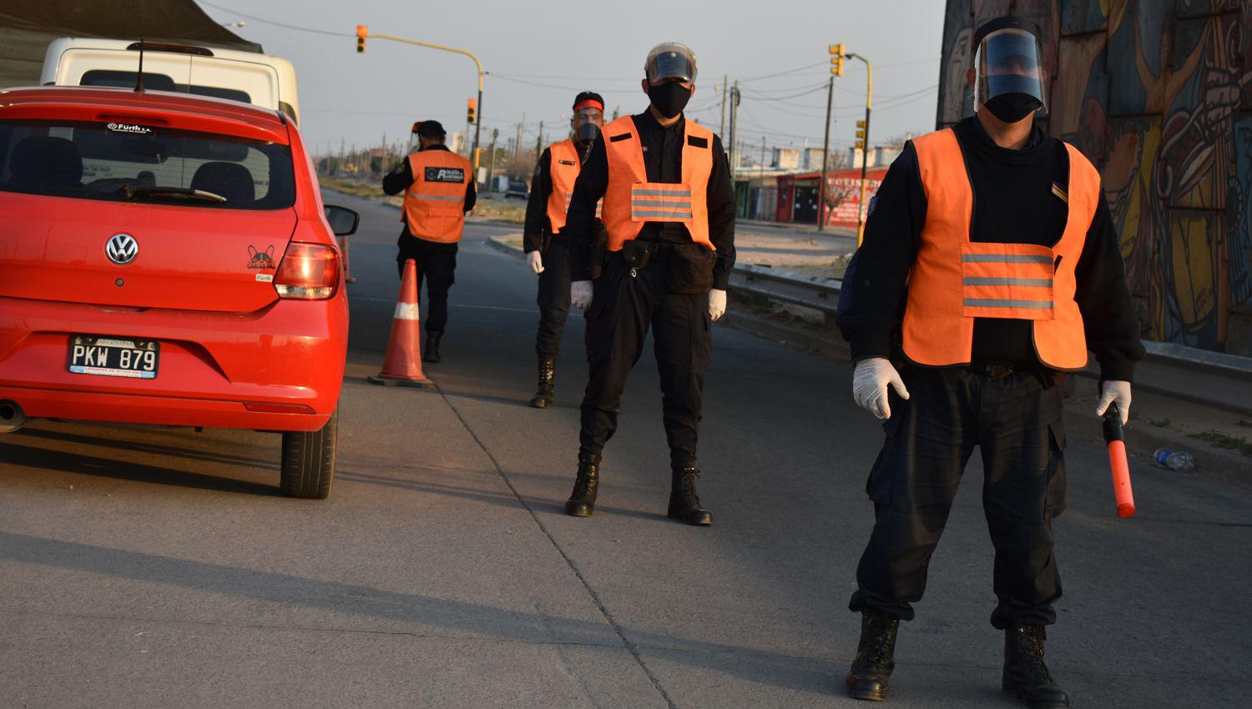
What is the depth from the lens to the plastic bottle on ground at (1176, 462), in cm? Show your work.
Opposite edges: (1153, 458), (1195, 463)
Actual size across the view ~ 24.6 cm
Size in the image = sqrt((1195 - 1153)**2 + (463 - 458)**2) = 42 px
Focal length ~ 1470 px
Distance = focal length * actual size / size in the image = 1470 * 24.6 / 42 = 861.0 cm
